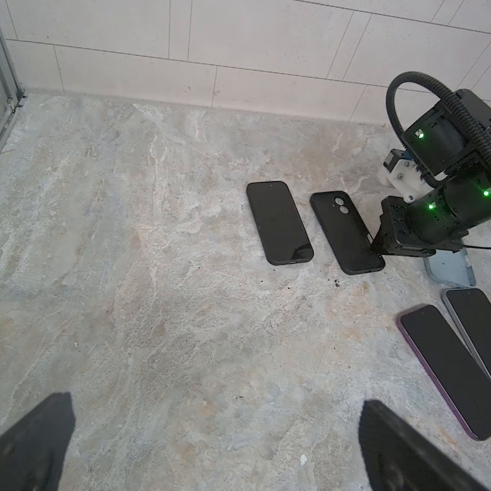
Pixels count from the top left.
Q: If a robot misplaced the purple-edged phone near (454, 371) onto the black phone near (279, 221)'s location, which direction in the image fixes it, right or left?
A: Right
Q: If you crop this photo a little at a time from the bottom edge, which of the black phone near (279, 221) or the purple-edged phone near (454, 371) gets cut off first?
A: The purple-edged phone
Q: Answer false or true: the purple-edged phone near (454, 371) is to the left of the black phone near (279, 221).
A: False
